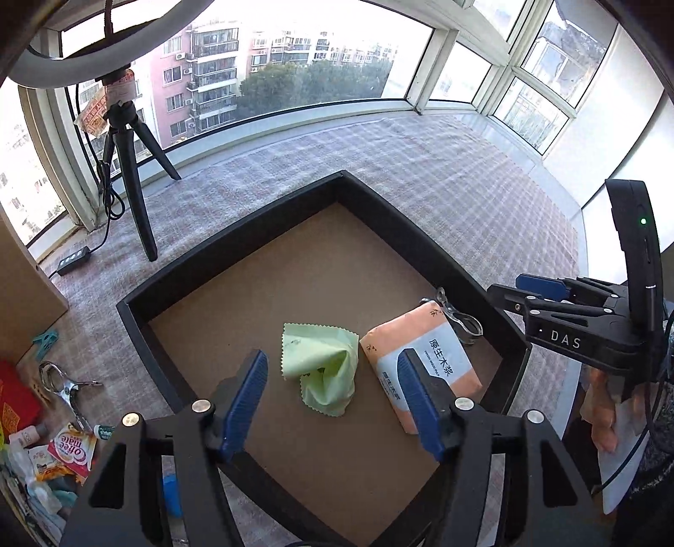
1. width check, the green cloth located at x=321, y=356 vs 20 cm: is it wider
no
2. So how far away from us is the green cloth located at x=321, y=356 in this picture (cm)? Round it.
about 21 cm
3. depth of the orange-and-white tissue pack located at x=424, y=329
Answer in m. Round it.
about 0.23 m
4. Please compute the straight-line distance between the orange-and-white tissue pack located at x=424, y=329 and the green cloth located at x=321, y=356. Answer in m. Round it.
about 0.10 m
